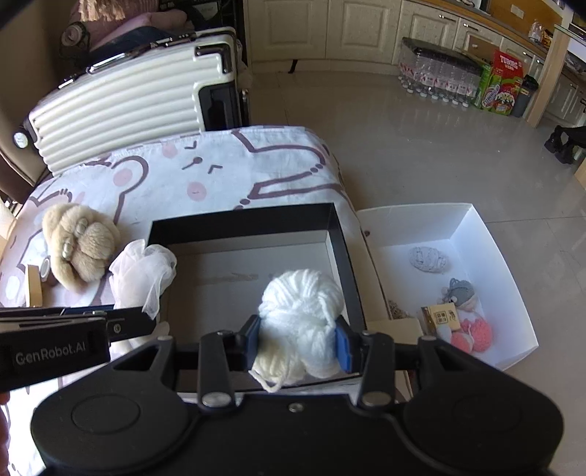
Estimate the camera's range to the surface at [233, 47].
360mm
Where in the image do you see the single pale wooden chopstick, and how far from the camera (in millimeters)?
not in view
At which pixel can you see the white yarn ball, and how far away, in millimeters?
[300, 315], 126mm
